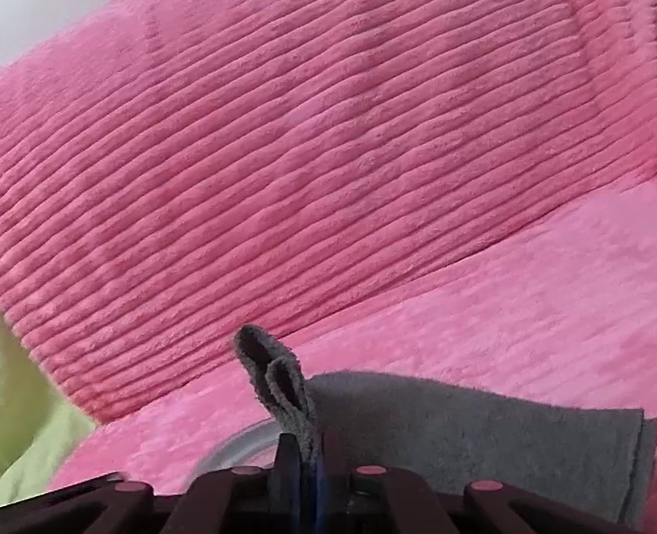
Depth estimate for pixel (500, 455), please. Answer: 12.8 centimeters
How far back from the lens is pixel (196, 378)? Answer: 51.3 centimeters
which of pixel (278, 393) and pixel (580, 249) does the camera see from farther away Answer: pixel (580, 249)
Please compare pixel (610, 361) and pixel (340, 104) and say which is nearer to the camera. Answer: pixel (610, 361)
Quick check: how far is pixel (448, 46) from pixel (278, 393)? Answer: 42.0 centimeters
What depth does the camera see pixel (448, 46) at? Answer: 45.3 centimeters
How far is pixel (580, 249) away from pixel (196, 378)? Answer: 38.3 centimeters
